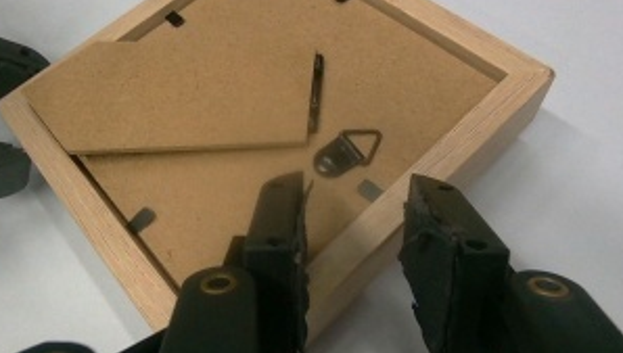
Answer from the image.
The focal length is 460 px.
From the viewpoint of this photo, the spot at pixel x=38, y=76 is 0.15 metres away.
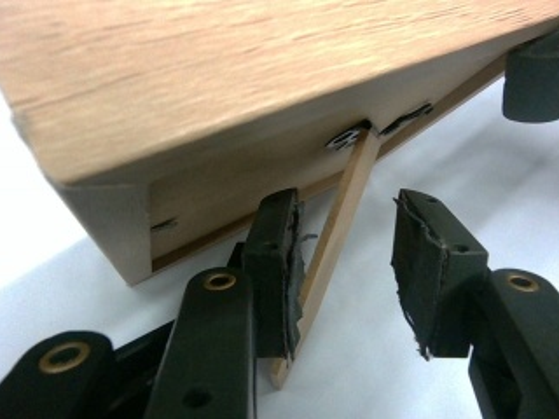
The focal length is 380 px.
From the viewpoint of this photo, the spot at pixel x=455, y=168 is 0.20 metres away.
